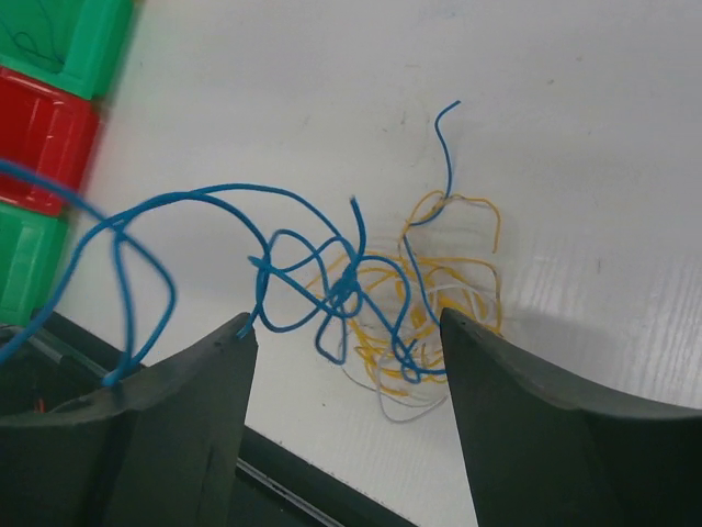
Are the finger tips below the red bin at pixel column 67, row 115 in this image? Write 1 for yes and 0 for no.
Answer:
1
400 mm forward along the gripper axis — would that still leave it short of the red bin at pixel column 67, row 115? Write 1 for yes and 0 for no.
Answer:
0
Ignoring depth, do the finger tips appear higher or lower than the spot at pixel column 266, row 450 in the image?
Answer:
higher
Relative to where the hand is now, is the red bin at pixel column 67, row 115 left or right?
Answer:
left
